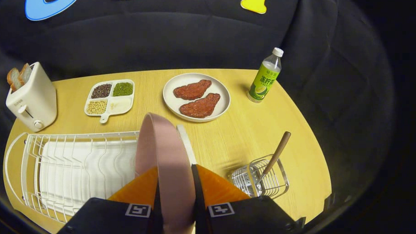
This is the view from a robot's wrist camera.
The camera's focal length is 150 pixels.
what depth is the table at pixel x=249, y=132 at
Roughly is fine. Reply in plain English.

40 centimetres from the camera.

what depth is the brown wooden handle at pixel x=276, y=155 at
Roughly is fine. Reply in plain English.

25 centimetres from the camera.

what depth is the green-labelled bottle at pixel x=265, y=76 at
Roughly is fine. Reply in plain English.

40 centimetres from the camera.

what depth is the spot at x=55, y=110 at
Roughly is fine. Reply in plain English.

27 centimetres from the camera.

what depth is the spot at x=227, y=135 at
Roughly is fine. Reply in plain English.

38 centimetres from the camera.

